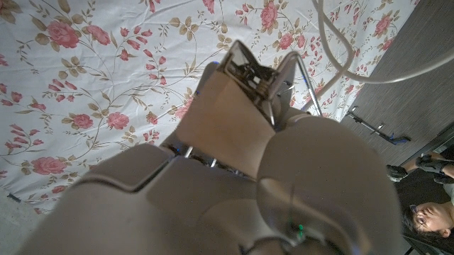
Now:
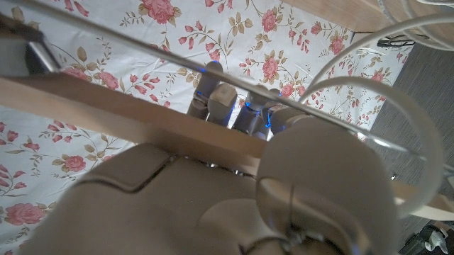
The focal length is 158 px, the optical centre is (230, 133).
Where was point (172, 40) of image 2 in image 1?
out of view
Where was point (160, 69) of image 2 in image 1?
[151, 20]
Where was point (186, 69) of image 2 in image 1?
[178, 20]
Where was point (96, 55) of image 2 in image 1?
[79, 5]
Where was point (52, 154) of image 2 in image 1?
[59, 113]
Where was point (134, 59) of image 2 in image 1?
[121, 9]
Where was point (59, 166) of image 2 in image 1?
[68, 124]
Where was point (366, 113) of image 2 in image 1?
[365, 64]
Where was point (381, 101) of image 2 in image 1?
[383, 50]
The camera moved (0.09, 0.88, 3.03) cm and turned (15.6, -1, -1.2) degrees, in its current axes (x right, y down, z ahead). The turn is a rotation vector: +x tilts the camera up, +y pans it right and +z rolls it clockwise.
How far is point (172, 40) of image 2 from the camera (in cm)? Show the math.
Same point in image 1: out of view, so can't triangulate
Estimated depth: about 38.9 cm
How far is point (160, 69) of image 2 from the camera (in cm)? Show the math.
Same point in image 1: (151, 20)
Lens distortion: small, but non-square pixels can throw off triangulation
Estimated depth: about 40.8 cm
